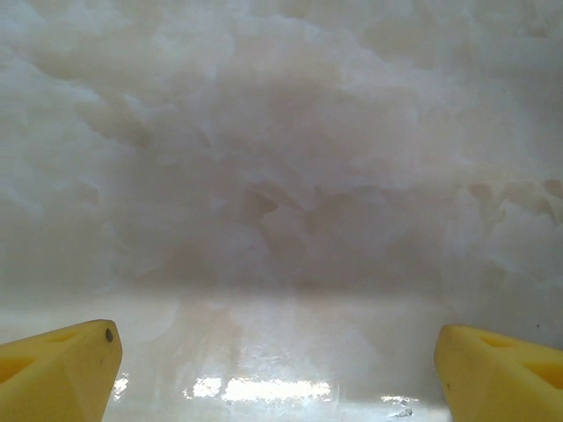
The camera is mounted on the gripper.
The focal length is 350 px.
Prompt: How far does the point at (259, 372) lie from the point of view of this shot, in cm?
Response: Close to 14.1 cm.

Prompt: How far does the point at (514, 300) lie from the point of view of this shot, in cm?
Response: Close to 15.4 cm.

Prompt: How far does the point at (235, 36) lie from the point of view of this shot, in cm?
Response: Close to 13.8 cm.

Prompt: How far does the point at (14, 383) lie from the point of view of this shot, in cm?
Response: Close to 6.0 cm.

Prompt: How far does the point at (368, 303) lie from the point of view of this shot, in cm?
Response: Close to 14.6 cm.

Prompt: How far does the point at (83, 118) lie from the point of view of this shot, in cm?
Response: Close to 13.1 cm.

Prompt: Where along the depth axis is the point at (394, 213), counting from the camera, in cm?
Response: Maybe 14.7 cm.

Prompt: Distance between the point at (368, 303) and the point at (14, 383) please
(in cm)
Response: Roughly 12.1 cm in a straight line.

